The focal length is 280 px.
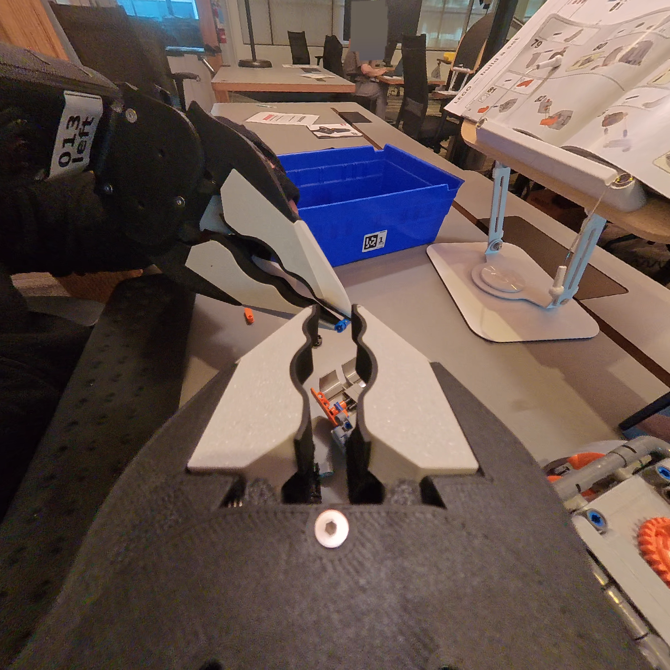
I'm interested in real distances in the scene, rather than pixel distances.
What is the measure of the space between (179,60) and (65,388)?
19.018ft

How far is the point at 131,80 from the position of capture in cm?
182.7

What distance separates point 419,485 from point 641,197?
29.7 cm

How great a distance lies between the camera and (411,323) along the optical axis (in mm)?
356

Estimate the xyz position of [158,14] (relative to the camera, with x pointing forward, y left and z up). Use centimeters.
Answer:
(385.0, 242.1, 439.4)

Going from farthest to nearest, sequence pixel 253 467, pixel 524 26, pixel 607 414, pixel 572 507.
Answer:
pixel 524 26 > pixel 607 414 > pixel 572 507 > pixel 253 467

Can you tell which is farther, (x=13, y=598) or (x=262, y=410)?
(x=13, y=598)

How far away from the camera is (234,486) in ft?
0.197

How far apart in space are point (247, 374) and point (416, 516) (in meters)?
0.060

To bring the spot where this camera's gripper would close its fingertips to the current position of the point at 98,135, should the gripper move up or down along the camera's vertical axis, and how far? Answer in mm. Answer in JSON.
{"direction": "up", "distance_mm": 85}

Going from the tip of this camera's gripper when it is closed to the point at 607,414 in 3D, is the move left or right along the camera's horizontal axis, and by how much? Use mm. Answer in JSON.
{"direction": "right", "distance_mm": 267}

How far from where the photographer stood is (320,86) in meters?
1.499

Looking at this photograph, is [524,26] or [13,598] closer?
[13,598]

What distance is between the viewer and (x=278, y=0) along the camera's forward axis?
4889mm

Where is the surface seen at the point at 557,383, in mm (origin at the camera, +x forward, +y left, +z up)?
(300, -238, -52)

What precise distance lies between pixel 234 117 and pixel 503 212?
1.299 metres

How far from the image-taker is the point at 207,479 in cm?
6.1

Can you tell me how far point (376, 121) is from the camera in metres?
1.245

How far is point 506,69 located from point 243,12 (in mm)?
6413

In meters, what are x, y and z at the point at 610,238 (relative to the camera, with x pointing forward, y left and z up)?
(1.976, -1.940, 0.678)

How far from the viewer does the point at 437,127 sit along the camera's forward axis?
2359 mm

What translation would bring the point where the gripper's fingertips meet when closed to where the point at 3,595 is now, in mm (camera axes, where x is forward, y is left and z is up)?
(11, 193, -166)

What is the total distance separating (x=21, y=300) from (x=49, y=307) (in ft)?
1.148

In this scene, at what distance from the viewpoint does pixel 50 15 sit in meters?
2.617

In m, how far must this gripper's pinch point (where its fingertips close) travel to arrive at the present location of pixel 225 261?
0.071

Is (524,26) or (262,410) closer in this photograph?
(262,410)

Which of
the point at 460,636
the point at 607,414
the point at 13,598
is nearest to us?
the point at 460,636
